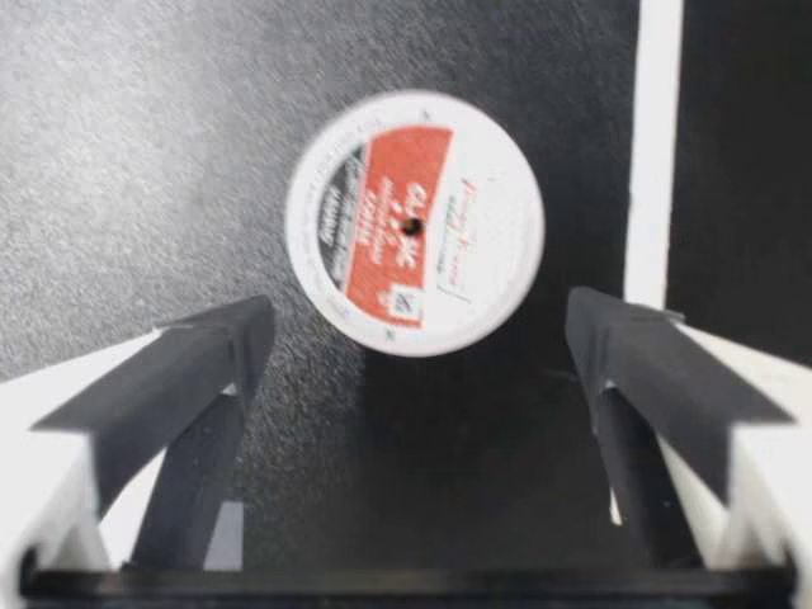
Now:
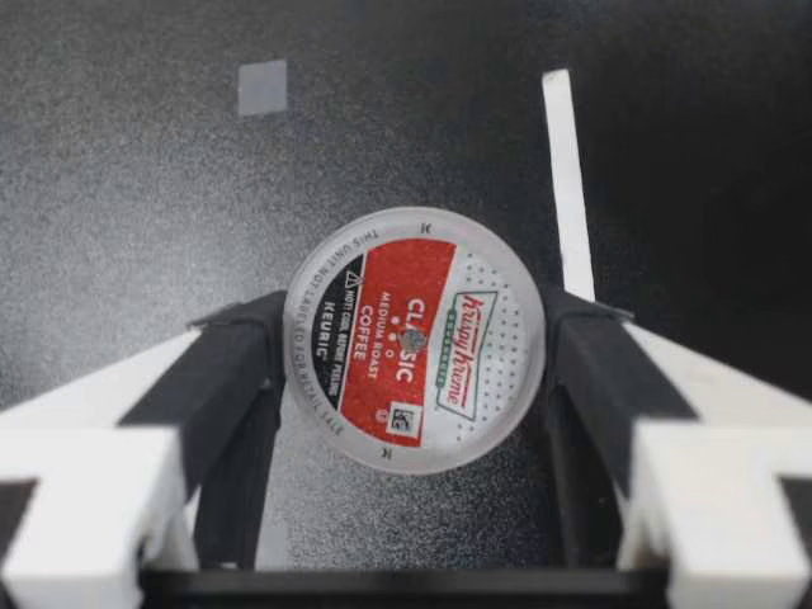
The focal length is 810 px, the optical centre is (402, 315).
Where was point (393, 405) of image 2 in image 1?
moved
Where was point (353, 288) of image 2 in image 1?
moved
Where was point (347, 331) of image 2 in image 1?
moved
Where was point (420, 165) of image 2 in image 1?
[454, 38]
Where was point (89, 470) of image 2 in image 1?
out of view
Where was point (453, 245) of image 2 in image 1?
moved
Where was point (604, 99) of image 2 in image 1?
out of view
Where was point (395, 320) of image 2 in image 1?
moved
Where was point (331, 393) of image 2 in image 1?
moved
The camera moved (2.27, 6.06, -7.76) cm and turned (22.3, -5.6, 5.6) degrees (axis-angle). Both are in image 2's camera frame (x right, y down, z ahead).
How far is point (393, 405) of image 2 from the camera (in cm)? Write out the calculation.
Same point in image 1: it moved, so can't triangulate
Estimated depth ~ 12.1 cm
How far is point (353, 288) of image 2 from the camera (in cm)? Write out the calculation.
Same point in image 1: it moved, so can't triangulate
Estimated depth ~ 12.0 cm
